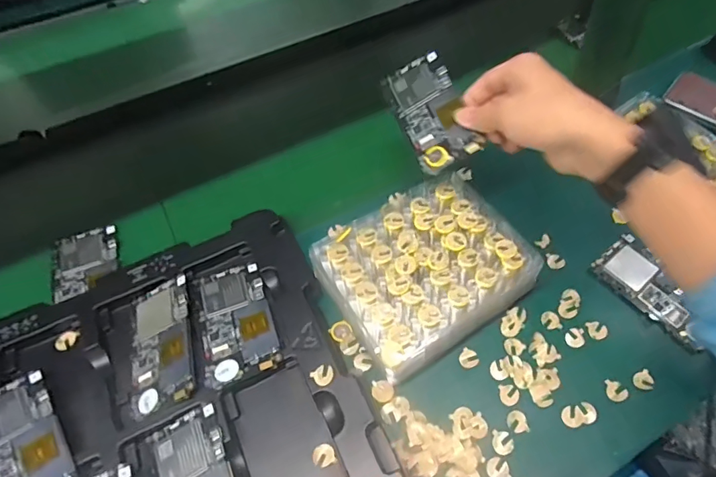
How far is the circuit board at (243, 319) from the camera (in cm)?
44.0
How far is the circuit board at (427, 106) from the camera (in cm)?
46.1
